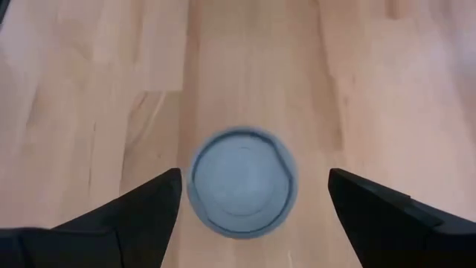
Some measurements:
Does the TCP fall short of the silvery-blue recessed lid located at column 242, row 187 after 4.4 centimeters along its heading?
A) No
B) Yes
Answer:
A)
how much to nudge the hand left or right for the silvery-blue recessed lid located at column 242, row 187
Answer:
Left: 0.7 centimeters
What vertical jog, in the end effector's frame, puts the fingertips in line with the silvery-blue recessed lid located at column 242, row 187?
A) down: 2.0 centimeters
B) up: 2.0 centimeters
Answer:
A)
